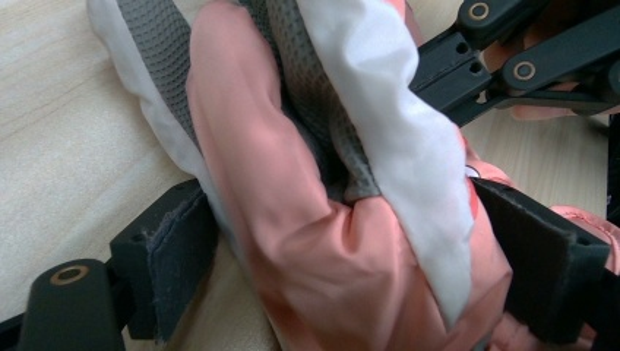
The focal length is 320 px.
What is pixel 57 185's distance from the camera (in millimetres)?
89

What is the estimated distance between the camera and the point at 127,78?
0.260 ft

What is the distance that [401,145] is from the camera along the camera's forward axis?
62mm

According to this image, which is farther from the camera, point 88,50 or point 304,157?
point 88,50

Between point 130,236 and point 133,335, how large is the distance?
0.02m

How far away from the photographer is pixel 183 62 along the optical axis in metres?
0.08

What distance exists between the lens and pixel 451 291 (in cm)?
6.3

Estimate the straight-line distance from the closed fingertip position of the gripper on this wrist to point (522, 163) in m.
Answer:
0.14

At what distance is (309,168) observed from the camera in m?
0.07

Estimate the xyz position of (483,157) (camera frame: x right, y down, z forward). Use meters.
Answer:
(0.097, -0.010, 0.174)

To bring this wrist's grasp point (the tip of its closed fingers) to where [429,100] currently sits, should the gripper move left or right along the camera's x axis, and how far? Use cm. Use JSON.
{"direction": "right", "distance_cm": 2.3}

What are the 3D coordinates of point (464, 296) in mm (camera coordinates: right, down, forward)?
(32, 25, 64)

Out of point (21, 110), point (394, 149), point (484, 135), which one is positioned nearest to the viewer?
point (394, 149)

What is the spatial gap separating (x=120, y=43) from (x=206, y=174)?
38 mm

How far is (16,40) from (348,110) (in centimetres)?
10.6

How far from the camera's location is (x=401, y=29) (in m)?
0.06

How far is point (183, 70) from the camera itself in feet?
0.27

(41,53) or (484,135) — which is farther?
(484,135)

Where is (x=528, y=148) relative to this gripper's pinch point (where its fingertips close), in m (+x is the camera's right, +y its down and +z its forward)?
(0.127, -0.023, 0.084)

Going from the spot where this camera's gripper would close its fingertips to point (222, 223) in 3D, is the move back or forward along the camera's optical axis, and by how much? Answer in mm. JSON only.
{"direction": "back", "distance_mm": 27}

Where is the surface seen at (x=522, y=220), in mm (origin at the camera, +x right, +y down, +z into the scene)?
(49, 10, 72)

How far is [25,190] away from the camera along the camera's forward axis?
8.5 centimetres

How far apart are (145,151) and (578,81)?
12.8 centimetres

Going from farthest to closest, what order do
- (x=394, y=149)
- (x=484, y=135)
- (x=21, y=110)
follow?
1. (x=484, y=135)
2. (x=21, y=110)
3. (x=394, y=149)

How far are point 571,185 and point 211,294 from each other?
0.23 meters

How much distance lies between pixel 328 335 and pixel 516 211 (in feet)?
0.17

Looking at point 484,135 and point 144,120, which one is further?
point 484,135
